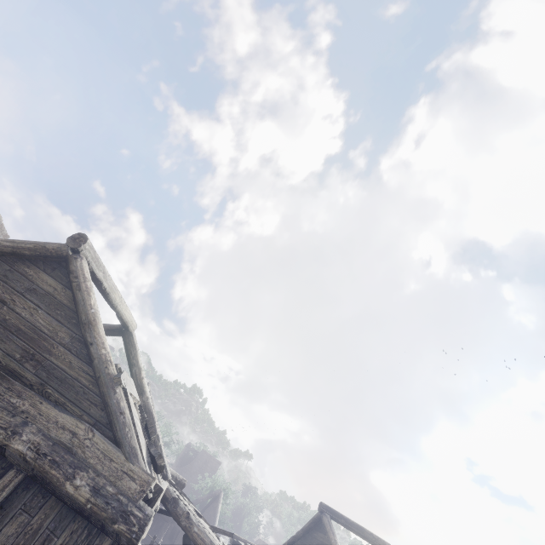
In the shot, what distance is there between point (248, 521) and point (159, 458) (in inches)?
2392

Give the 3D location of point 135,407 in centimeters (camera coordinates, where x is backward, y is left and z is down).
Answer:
(-671, 337, 333)

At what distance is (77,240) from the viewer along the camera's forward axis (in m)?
6.27

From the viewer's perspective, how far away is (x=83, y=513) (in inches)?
161

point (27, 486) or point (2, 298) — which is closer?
point (27, 486)

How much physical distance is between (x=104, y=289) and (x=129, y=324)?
2498 millimetres

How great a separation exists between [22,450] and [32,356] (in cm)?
165

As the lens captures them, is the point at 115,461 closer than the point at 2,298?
Yes

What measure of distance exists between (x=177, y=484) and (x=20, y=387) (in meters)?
9.89

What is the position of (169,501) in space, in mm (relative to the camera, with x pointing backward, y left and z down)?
(-8086, 3045, 6785)

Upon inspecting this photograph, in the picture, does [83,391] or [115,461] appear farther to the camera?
[83,391]

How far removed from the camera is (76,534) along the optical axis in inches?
156

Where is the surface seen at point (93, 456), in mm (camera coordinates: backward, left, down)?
(-4543, 2988, 3059)

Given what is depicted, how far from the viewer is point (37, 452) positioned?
425cm

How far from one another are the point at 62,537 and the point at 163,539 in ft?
90.7

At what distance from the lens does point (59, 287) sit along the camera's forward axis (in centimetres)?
592

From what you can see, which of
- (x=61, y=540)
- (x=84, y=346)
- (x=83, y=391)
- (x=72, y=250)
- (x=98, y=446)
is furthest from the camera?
(x=72, y=250)

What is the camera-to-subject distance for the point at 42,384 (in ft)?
16.3

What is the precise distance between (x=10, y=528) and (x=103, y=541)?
1.24 m

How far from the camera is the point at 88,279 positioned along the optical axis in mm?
6066

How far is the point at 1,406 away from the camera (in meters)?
4.55

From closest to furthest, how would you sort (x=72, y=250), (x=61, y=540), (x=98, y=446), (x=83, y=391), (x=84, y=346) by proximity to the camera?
(x=61, y=540) < (x=98, y=446) < (x=83, y=391) < (x=84, y=346) < (x=72, y=250)

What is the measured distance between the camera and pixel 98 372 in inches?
205
